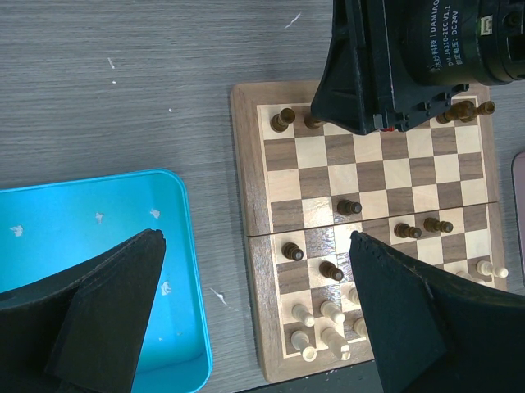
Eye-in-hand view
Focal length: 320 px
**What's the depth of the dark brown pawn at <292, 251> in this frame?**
Approximately 11.2 in.

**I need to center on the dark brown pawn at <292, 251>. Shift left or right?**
Right, judging by the image.

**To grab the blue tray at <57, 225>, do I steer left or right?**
Going by the photo, left.

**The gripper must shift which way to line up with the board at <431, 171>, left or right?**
Should be right.

